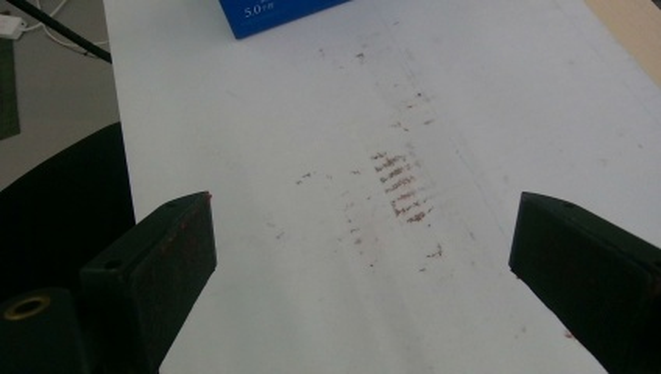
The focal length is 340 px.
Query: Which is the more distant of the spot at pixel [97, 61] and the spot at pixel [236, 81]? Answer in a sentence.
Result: For the spot at pixel [97, 61] versus the spot at pixel [236, 81], the deeper object is the spot at pixel [97, 61].
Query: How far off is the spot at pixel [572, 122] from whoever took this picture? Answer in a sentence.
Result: Along the camera's viewing axis, the spot at pixel [572, 122] is 12.4 inches out.
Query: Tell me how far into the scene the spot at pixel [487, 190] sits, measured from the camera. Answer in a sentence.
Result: The distance from the camera to the spot at pixel [487, 190] comes out to 11.7 inches.
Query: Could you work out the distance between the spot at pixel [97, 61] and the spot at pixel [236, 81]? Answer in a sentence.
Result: Measured in 3D, the distance from the spot at pixel [97, 61] to the spot at pixel [236, 81] is 48.8 inches.
